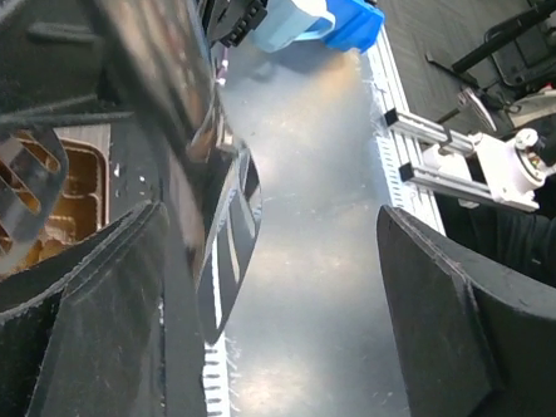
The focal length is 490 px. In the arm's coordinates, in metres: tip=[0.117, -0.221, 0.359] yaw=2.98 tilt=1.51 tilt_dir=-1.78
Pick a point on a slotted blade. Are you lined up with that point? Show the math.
Slotted blade: pixel (16, 199)
Where the gripper would land if it went straight down: (13, 386)
Error right in the image: about -0.064 m
Error up in the image: about -0.002 m
Image right, in the arm's axes = (cos(yaw), sin(yaw)) = (cos(2.98), sin(2.98)) = (-0.987, 0.161)
Image up, in the arm's axes = (-sin(yaw), cos(yaw)) = (-0.161, -0.987)
Move = error right * image right + error up * image up = -0.064 * (-0.987, 0.161) + (-0.002) * (-0.161, -0.987) = (0.063, -0.008) m
Target = tip + move = (0.117, -0.221) + (0.063, -0.008) = (0.180, -0.229) m
Distance to move = sqrt(0.063^2 + (-0.008)^2) = 0.064 m
Lined up (within 0.02 m)? 0.064 >= 0.02, so no
